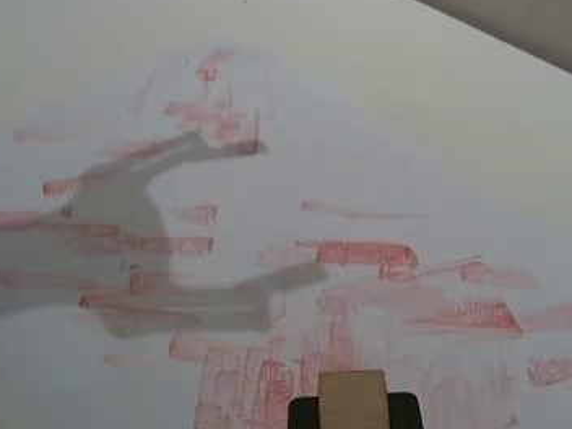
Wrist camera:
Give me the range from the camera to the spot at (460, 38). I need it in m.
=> 0.396 metres from the camera.
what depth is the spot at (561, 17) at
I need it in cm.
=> About 37.3 centimetres.
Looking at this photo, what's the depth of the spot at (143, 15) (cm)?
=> Somewhere near 40.7 centimetres.
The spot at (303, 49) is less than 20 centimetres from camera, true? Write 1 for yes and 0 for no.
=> 0
